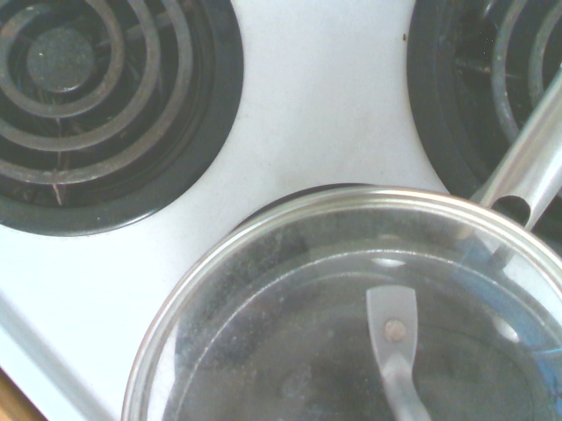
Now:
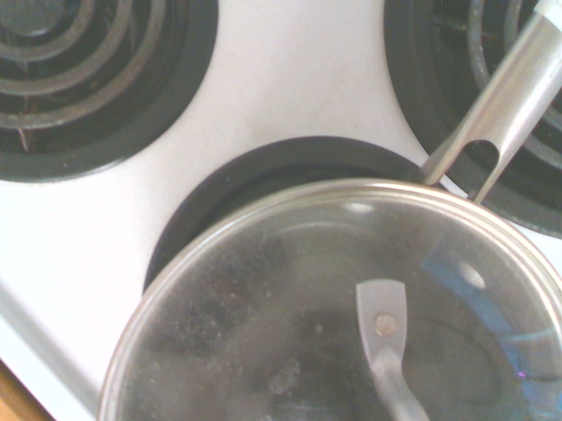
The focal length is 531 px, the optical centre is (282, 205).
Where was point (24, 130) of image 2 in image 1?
[58, 185]
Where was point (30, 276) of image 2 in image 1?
[64, 328]
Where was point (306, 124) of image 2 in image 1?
[332, 171]
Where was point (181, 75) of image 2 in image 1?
[209, 127]
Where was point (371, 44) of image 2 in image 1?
[395, 90]
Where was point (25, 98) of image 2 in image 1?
[59, 154]
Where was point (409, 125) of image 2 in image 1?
[435, 171]
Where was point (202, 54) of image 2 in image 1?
[229, 106]
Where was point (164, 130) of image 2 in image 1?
[193, 181]
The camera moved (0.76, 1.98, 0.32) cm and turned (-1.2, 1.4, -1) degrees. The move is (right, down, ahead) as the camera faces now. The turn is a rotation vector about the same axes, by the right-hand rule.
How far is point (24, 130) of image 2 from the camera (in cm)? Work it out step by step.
Same point in image 1: (58, 185)
Lens distortion: small
Corrected for the turn = (58, 185) rotated by (1.2, -1.4, 1) degrees = (43, 170)
Shift in y = 170 - 130 = 40 px
Pixels from centre = 170 - 205 = -35 px
Depth = (focal length * move down - pixels from centre * move ahead) / shift = (531 * 1.98 - (-35) * 0.32) / 40 = (1051.38 - (-11.2)) / 40 = 1062.58 / 40 = 26.6 cm
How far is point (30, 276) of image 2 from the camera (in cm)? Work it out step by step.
Same point in image 1: (64, 328)
Lens distortion: small
Corrected for the turn = (64, 328) rotated by (1.2, -1.4, 1) degrees = (48, 314)
Shift in y = 314 - 276 = 38 px
Pixels from centre = 314 - 205 = 109 px
Depth = (focal length * move down - pixels from centre * move ahead) / shift = (531 * 1.98 - 109 * 0.32) / 38 = (1051.38 - 34.88) / 38 = 1016.5 / 38 = 26.8 cm
